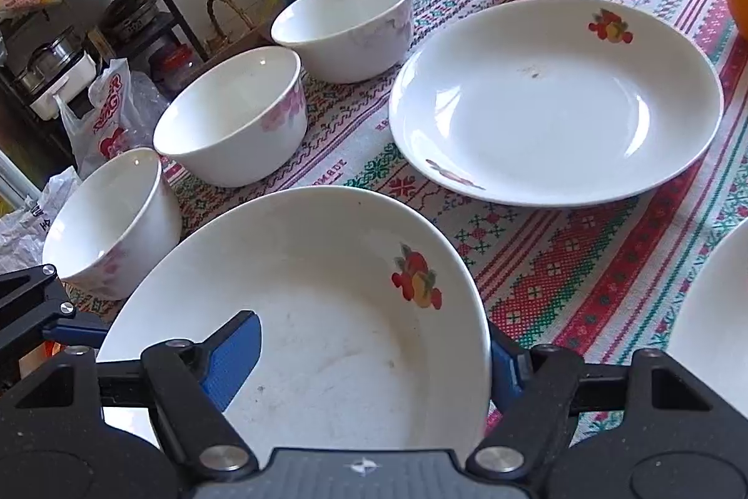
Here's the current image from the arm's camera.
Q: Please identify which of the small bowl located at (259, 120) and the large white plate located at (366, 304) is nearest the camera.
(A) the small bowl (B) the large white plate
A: (B)
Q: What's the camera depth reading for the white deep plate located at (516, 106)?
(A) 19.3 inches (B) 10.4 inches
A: (B)
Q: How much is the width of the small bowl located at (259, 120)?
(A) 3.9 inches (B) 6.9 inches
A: (A)
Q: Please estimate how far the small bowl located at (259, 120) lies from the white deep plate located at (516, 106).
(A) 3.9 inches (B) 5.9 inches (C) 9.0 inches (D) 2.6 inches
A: (B)
